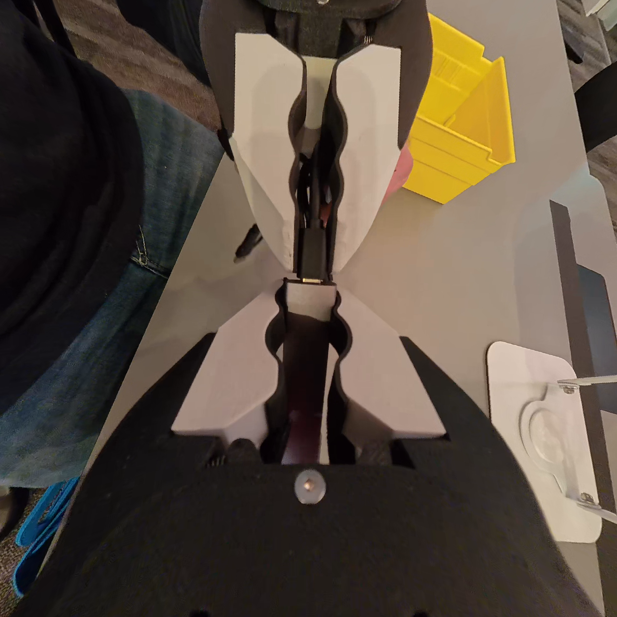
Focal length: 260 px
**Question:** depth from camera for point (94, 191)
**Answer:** approximately 24 centimetres

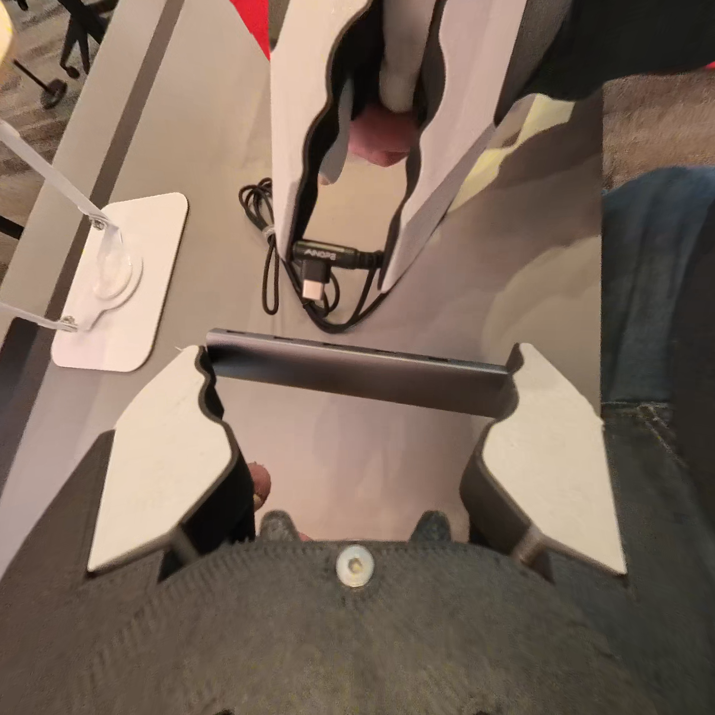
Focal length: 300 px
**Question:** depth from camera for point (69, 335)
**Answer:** approximately 37 centimetres

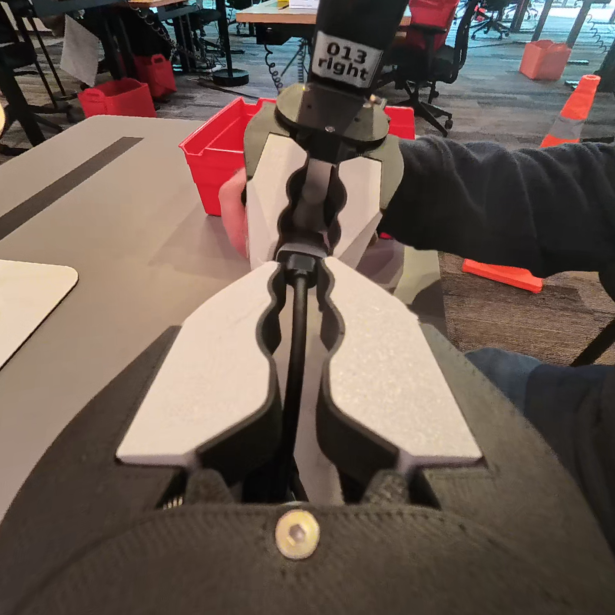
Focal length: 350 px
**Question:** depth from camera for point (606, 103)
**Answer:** approximately 300 centimetres

